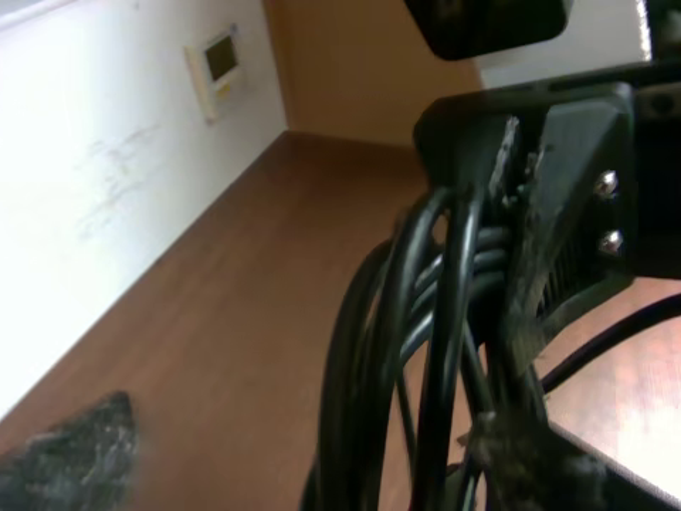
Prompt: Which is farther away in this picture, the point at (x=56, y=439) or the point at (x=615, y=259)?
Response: the point at (x=615, y=259)

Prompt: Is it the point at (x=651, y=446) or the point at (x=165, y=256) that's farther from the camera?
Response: the point at (x=165, y=256)

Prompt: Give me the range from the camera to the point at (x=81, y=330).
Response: 25 inches

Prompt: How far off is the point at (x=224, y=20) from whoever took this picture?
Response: 30 inches

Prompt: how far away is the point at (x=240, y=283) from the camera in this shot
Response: 27 inches

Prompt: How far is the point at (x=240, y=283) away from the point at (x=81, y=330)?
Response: 9 inches

